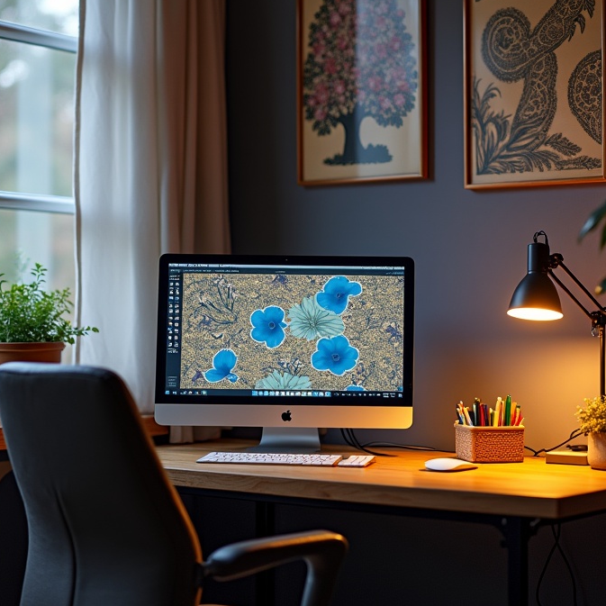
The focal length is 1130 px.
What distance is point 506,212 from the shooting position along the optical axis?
295 cm

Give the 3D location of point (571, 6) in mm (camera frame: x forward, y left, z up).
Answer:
(2837, -664, 734)

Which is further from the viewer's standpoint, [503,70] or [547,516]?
[503,70]

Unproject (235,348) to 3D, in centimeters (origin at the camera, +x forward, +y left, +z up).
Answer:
(281, 17, -11)

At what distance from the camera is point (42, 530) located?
1.96m

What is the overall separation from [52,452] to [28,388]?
4.4 inches

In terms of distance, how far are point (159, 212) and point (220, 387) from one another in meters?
0.65

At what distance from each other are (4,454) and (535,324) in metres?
1.38

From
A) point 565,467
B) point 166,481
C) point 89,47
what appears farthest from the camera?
point 89,47

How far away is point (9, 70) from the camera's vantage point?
3.11m

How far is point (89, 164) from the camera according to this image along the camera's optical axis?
3109 millimetres

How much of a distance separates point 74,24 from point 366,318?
1270mm

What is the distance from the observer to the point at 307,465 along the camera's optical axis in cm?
256

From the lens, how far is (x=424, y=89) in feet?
10.0

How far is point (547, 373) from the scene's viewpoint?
2877mm

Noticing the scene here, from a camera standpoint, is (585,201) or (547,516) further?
(585,201)

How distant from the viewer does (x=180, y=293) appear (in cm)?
283

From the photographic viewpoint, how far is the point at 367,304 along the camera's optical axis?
110 inches

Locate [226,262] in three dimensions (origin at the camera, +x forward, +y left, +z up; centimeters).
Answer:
(283, 19, 10)

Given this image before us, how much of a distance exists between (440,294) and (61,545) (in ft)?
4.72

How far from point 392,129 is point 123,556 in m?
1.65

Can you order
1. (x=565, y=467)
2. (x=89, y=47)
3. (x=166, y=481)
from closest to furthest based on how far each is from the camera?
1. (x=166, y=481)
2. (x=565, y=467)
3. (x=89, y=47)

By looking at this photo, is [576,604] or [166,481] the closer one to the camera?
[166,481]
